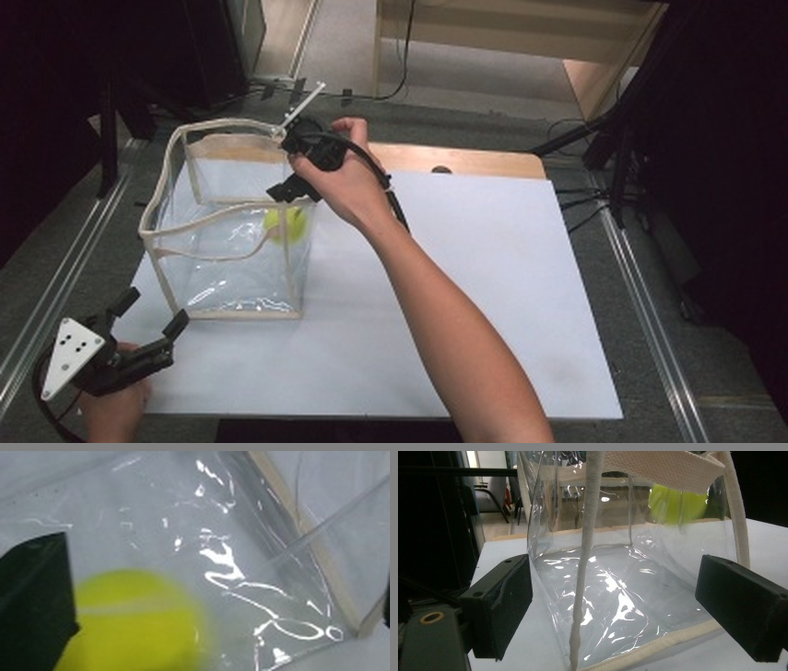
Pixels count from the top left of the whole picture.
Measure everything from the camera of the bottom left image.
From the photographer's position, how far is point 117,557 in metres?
0.305

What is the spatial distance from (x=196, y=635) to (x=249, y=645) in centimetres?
3.7

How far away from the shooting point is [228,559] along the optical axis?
0.990 feet

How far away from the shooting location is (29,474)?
1.102 feet

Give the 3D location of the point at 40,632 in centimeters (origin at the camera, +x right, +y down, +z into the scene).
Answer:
(-3.1, 1.4, 8.2)

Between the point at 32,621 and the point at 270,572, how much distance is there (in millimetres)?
234

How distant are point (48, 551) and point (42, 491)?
10.34 inches

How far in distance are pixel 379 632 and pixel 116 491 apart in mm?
223

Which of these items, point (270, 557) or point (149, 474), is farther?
point (149, 474)

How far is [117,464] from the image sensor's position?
1.101ft

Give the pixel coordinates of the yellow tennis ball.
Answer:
(127, 653)

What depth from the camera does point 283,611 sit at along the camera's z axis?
287 millimetres

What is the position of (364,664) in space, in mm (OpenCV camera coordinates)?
(115, 70, 274)

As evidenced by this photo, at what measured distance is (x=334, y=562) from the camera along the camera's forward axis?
29.8 cm

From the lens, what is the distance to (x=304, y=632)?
281 millimetres

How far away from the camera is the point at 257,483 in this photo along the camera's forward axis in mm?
323

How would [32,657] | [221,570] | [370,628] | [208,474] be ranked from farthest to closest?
1. [208,474]
2. [221,570]
3. [370,628]
4. [32,657]

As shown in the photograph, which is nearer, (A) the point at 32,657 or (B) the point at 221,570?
(A) the point at 32,657
